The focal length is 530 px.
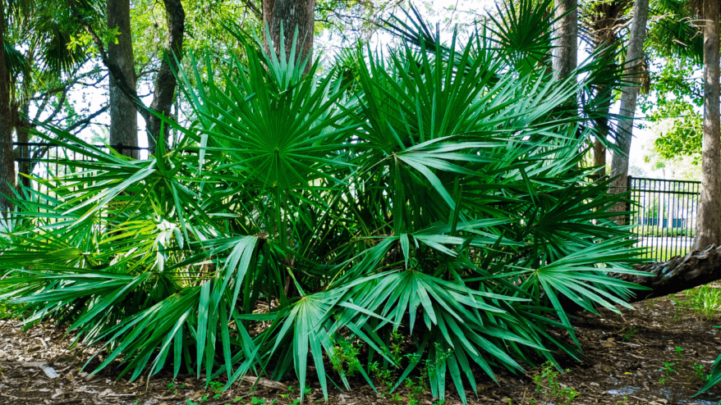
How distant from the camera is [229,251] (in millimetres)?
3066

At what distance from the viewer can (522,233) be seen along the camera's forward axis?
3426mm

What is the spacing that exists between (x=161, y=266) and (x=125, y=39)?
25.1 ft

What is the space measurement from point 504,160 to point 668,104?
13.4m

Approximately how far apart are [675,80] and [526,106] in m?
9.69

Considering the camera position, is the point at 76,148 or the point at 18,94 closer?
the point at 76,148

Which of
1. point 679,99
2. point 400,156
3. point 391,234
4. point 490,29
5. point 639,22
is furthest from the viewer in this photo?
point 679,99

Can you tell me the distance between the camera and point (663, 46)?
10.8m

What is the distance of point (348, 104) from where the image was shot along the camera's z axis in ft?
11.1

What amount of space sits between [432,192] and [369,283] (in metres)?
0.64

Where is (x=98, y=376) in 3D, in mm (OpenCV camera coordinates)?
(-1451, 968, 2860)

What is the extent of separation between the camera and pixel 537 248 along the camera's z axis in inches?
140

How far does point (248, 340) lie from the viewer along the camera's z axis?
2767mm

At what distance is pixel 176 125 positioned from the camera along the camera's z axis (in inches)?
111

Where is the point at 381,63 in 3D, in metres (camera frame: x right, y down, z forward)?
(0.13, -0.86, 3.28)

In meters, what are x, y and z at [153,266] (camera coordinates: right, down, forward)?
(-1.24, 0.38, 3.11)

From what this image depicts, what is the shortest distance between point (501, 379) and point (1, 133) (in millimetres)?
5068

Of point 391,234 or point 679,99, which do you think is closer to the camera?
point 391,234

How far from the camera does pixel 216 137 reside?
2958 millimetres

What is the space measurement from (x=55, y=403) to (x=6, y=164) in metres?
3.55

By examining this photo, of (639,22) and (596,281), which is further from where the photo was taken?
(639,22)

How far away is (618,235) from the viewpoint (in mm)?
3696

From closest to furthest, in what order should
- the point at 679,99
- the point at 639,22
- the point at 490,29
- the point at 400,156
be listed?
the point at 400,156 → the point at 490,29 → the point at 639,22 → the point at 679,99
